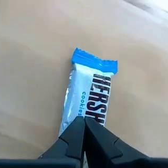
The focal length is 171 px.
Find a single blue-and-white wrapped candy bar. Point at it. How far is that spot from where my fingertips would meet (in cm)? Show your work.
Where the fingertips would meet: at (85, 125), depth ≈ 11.0 cm
Single blue-and-white wrapped candy bar: at (88, 89), depth ≈ 11.5 cm
Forward = object depth - fingertip depth = 11.5 - 11.0 = 0.5 cm
Right of the fingertips ≈ 0.2 cm
Down from the fingertips ≈ -2.3 cm
Straight-line distance = √(forward² + right² + down²) = √(0.5² + 0.2² + (-2.3)²) = 2.4 cm
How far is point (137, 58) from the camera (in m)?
0.133
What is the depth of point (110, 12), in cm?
13.3
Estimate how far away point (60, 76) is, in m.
0.123
